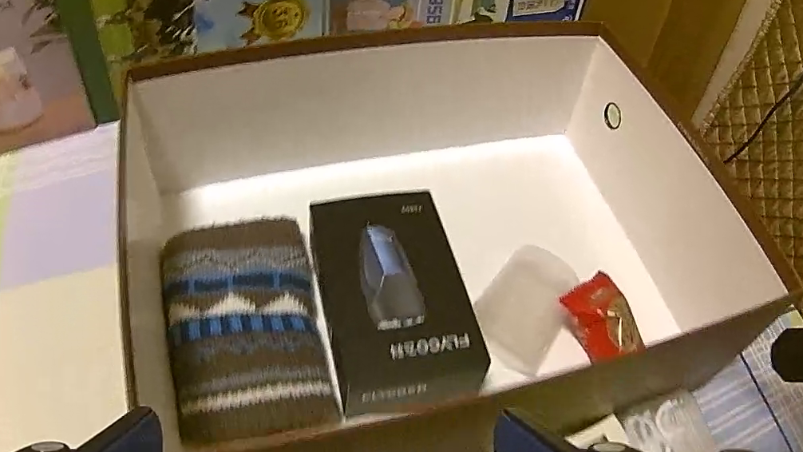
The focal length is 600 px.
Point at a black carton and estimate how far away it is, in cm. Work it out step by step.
Pixel: (404, 328)
Edge pixels: (324, 313), (464, 285)
Size in pixels = sqrt((464 - 324)^2 + (313 - 285)^2) = 143 px
Physical size ≈ 8.2 cm
Depth = focal length * physical size / size in pixels = 600 * 8.2 / 143 = 34.4 cm
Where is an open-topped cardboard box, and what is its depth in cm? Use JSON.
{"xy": [532, 133], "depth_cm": 46.6}
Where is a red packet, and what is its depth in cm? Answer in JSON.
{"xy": [603, 324], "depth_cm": 34.0}
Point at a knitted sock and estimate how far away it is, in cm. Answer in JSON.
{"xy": [248, 354], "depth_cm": 32.5}
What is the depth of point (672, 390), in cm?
31.1
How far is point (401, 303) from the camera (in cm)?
32.6
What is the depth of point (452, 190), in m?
0.435
